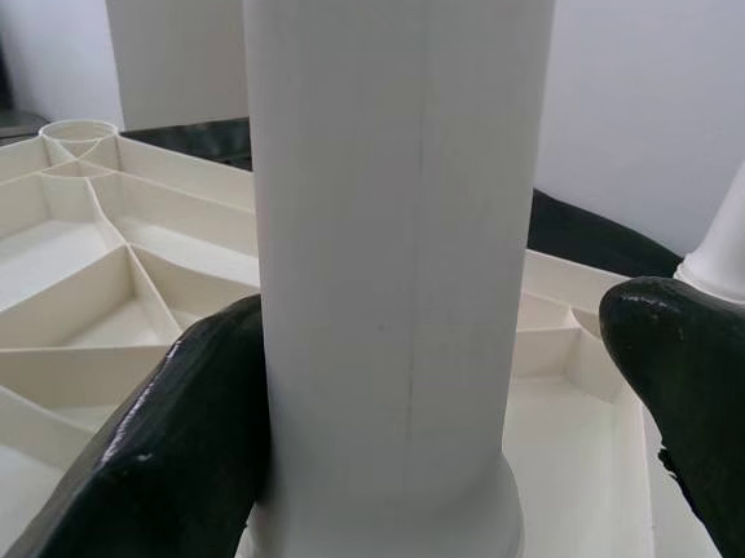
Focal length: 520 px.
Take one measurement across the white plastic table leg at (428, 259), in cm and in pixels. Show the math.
Actual size ≈ 3.3 cm
Edge pixels: (261, 259), (521, 259)
Size in the image = 521 − 261 = 260 px
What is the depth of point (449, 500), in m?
0.074
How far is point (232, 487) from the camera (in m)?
0.065
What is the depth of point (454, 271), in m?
0.062
